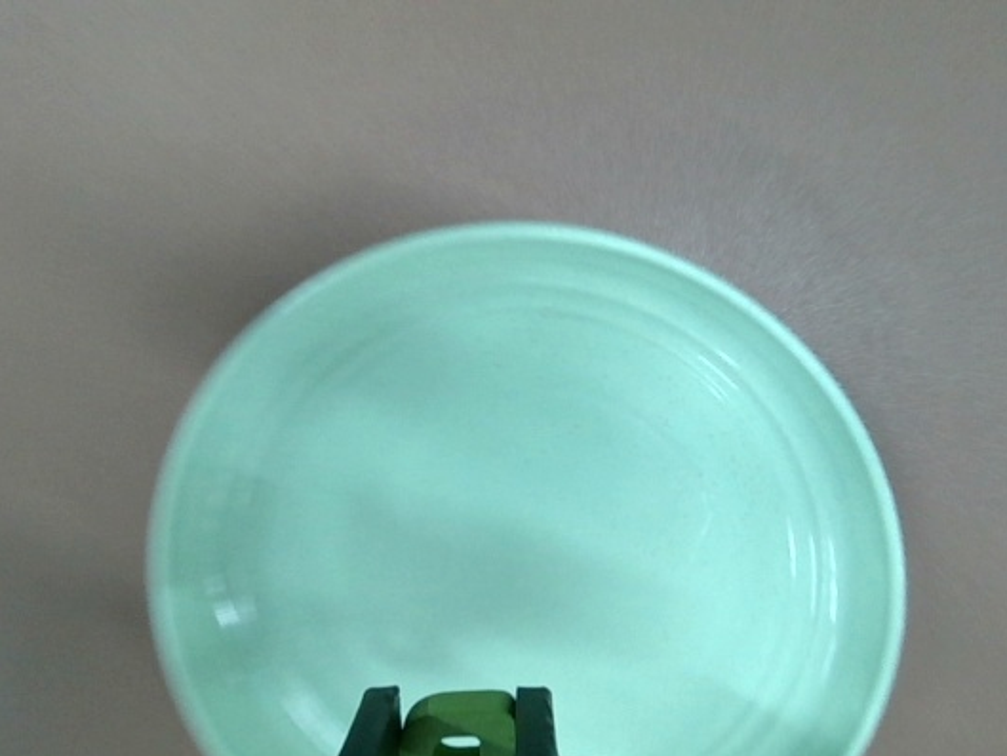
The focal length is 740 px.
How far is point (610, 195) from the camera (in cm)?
19.2
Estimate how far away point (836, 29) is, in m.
0.179
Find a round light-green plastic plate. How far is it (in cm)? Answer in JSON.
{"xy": [507, 456], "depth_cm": 20.4}
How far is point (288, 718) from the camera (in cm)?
22.1
